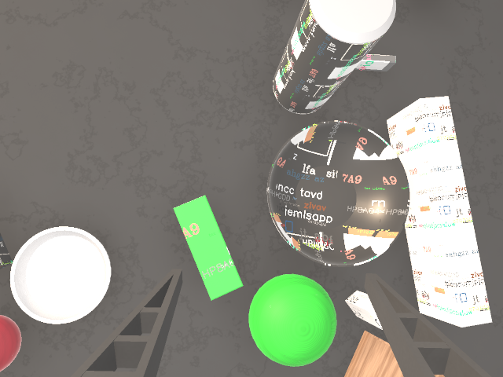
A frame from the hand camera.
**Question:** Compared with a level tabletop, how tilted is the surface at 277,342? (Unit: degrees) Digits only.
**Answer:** 36

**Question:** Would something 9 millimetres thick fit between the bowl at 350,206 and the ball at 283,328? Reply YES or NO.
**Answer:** YES

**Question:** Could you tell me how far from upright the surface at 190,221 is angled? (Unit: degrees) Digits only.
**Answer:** 90

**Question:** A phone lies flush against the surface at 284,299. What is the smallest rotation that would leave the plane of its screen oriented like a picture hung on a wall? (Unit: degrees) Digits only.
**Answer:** 51

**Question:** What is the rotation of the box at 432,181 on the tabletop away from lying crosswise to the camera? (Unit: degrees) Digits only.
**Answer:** 83

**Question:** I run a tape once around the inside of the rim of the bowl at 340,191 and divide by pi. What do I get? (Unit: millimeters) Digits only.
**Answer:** 115

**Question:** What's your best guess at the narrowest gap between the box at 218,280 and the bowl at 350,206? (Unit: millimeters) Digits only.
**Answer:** 41

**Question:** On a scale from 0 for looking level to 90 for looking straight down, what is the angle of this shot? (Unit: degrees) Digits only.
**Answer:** 80

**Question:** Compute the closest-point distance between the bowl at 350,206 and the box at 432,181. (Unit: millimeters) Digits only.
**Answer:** 12

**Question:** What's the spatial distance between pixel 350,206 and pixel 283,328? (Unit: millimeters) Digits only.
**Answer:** 130

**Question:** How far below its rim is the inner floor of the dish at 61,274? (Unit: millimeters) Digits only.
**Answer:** 10

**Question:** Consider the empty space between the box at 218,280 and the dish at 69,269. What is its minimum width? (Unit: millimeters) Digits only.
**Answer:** 63

